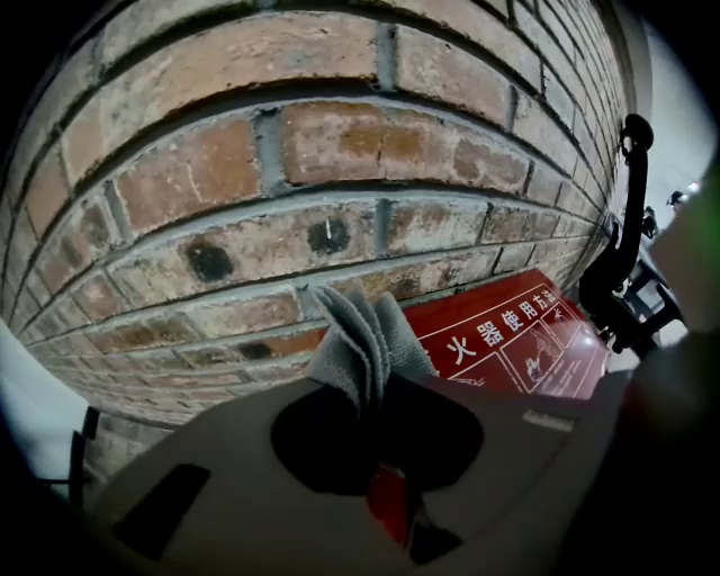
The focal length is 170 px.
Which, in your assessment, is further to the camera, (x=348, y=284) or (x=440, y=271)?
(x=440, y=271)

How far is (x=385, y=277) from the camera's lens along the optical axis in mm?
154

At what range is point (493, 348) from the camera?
0.12m

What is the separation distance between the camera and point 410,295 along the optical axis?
0.600ft

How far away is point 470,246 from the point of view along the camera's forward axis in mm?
166

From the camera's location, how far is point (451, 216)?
5.21 inches

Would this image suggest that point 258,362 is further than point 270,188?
Yes

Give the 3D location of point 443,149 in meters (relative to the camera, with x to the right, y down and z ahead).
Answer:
(0.056, -0.096, 0.093)

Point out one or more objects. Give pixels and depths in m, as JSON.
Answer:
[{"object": "box", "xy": [512, 336], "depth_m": 0.129}, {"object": "cloth", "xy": [361, 330], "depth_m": 0.085}]

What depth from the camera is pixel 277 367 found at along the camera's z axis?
7.75 inches

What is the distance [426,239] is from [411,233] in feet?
0.06

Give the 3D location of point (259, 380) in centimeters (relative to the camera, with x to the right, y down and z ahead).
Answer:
(-15.3, 14.0, 20.9)

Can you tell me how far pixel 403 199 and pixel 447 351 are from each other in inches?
4.77

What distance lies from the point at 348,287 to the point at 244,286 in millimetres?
84

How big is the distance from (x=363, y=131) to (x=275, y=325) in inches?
6.62

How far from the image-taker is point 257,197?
0.08m

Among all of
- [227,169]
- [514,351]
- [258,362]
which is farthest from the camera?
[258,362]

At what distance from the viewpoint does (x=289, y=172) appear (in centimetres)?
8.0
